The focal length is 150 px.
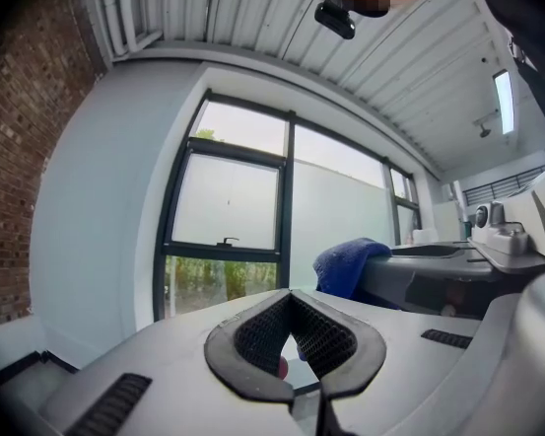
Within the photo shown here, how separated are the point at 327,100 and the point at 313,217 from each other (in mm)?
1313

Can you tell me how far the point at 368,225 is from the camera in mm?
1564

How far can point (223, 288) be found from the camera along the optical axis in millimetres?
1137

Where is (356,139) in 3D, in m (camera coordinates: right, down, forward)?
(1.120, -1.069, 1.688)

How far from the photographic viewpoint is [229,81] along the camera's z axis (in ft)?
3.810

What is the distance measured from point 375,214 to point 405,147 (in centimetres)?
125.1

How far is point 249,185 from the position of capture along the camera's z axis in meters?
1.247

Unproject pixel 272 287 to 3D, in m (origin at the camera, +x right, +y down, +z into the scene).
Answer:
(-0.007, 0.597, 1.215)

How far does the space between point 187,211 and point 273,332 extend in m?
1.202

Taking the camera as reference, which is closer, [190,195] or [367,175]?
[190,195]

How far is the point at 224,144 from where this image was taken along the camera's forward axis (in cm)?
118.9

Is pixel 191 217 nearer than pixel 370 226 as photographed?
Yes

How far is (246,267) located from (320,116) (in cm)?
178.2

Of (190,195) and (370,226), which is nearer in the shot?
(190,195)

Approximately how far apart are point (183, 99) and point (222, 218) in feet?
3.288

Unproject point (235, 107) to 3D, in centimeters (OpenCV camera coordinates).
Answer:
(-41.6, -116.3, 134.1)

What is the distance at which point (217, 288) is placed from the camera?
1.125 metres

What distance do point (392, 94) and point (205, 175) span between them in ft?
7.362

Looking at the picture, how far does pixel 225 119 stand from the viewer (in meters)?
1.284

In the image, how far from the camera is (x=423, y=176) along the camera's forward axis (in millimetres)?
1882

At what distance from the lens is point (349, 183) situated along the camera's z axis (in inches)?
62.15

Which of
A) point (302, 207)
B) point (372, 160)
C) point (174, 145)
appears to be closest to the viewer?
point (174, 145)

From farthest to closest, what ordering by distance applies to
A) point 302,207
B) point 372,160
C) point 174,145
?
point 372,160 > point 302,207 > point 174,145
